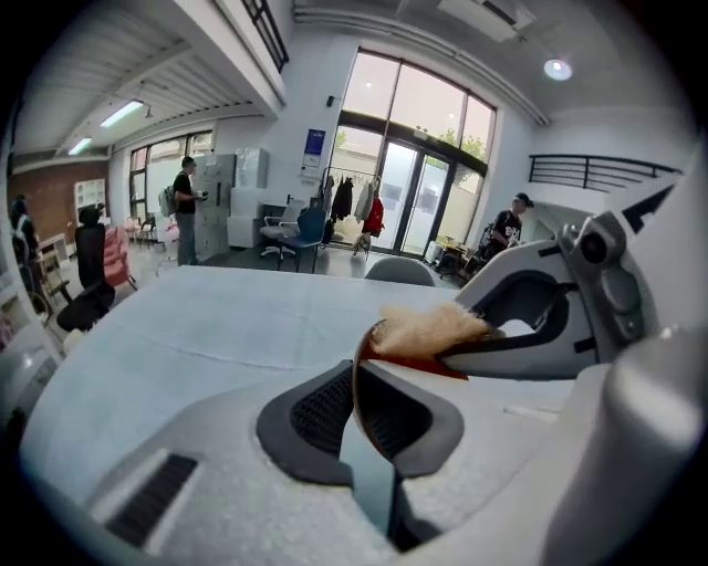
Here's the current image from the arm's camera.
> Need depth of the clothes rack from the camera. A rough figure will do. Tell me briefly. If something is missing from the image, reply "none".
9ft, roughly.
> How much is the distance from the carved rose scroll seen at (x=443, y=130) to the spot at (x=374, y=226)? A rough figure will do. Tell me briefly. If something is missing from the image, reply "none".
none
> Range to the spot at (x=282, y=165)? A rough figure will do. Tell me briefly.
That's 8ft.
> which of the spot at (x=316, y=268) and the spot at (x=323, y=220) does the camera see from farther away
Tell me briefly.
The spot at (x=316, y=268) is the more distant one.
